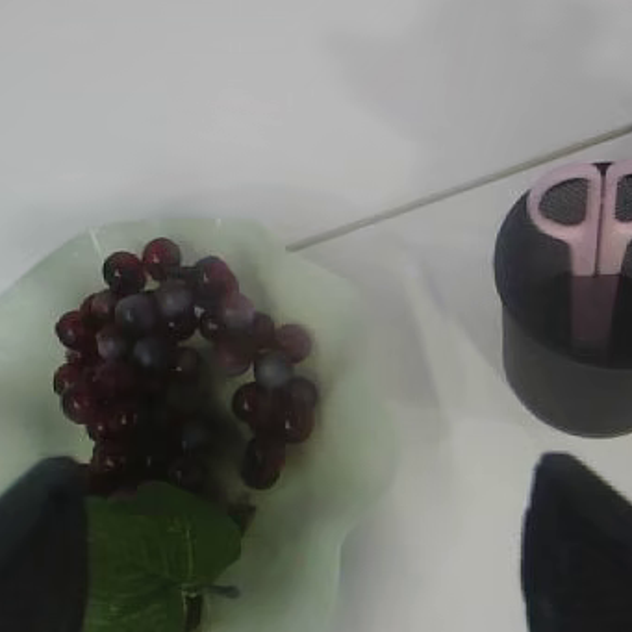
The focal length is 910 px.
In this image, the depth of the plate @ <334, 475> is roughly 40.3 cm.
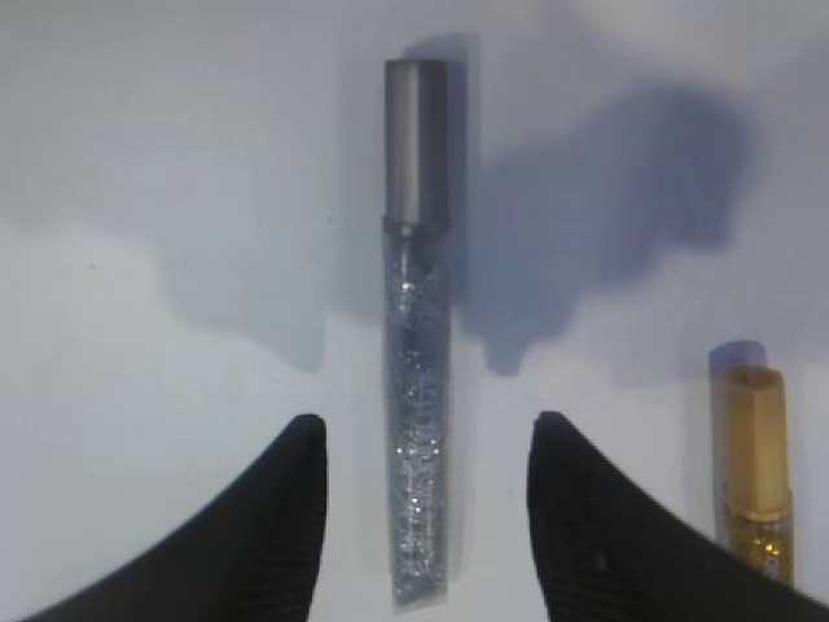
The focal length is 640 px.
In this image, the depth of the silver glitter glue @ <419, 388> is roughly 14.3 cm.
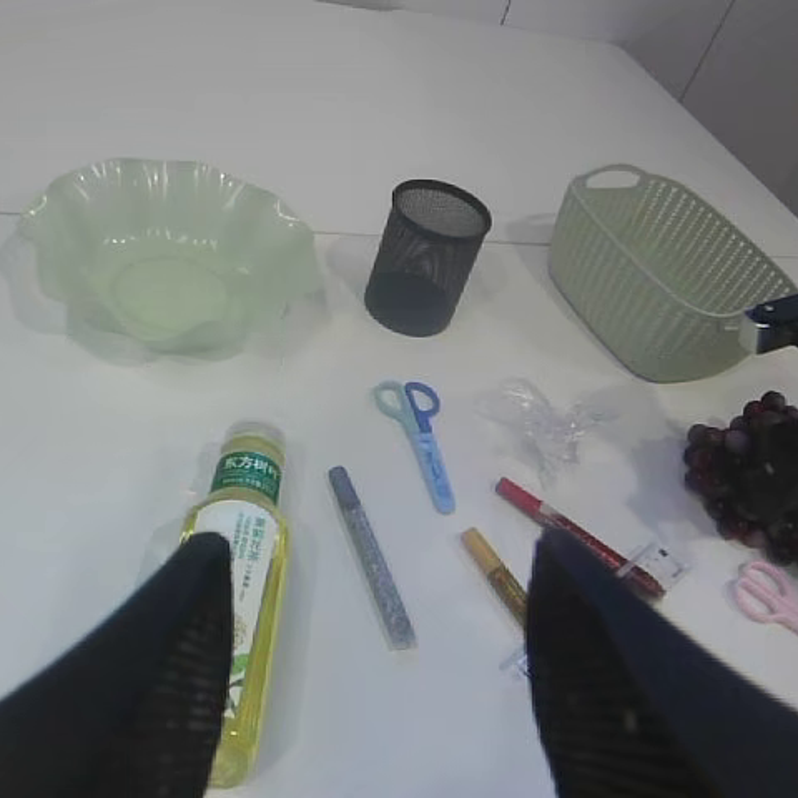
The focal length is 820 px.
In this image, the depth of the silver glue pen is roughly 51.8 cm.
